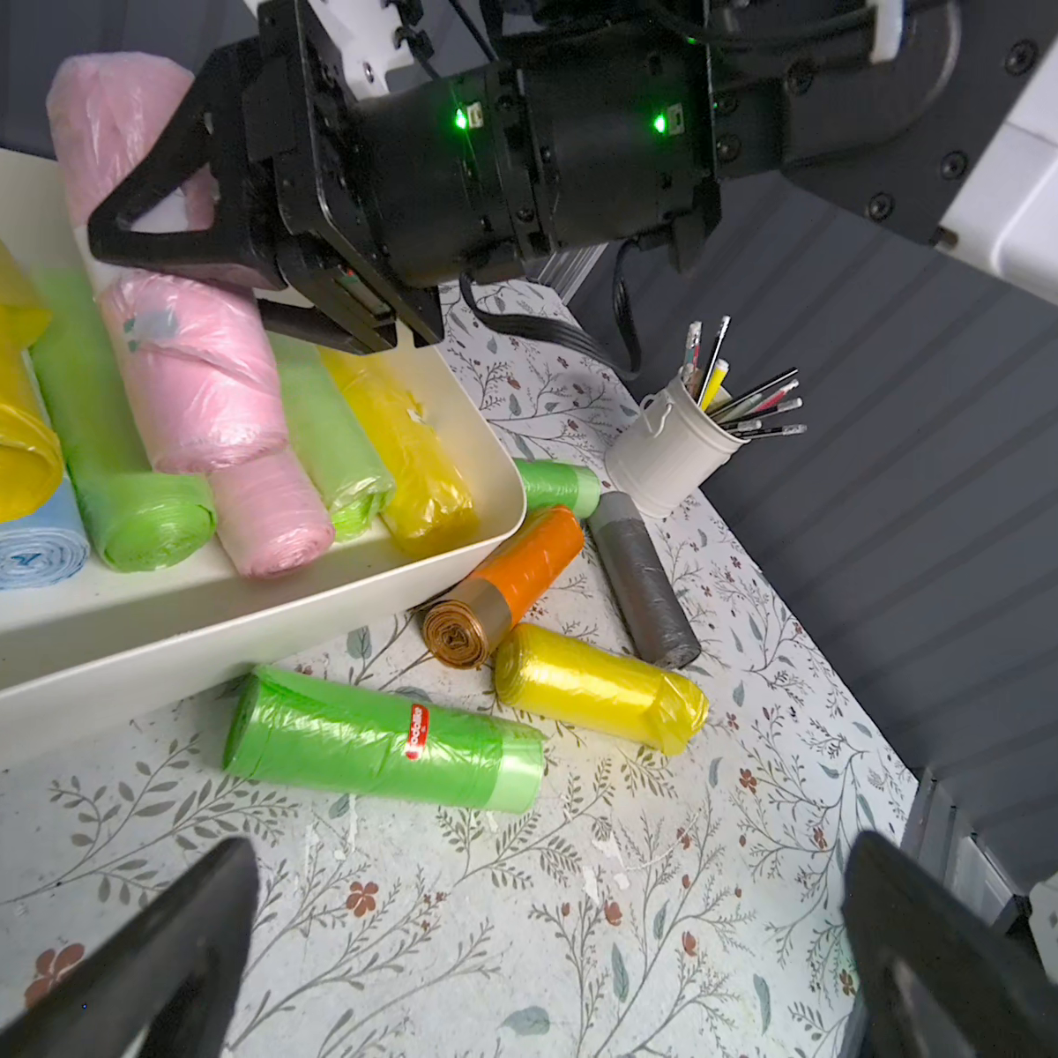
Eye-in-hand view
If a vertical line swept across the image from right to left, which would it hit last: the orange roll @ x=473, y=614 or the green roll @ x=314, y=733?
The green roll
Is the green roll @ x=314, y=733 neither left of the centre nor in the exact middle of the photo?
No
